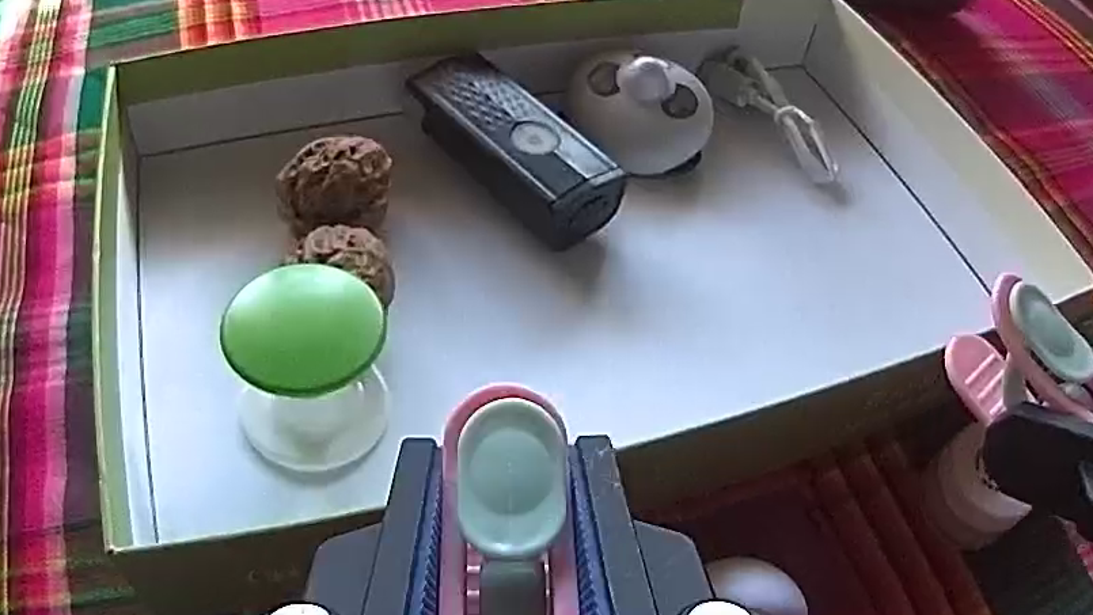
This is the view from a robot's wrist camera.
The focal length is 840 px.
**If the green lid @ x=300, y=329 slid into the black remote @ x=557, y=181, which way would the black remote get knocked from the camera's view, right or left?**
right

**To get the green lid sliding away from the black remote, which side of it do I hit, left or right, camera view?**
right

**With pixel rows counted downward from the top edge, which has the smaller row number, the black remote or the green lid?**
the black remote

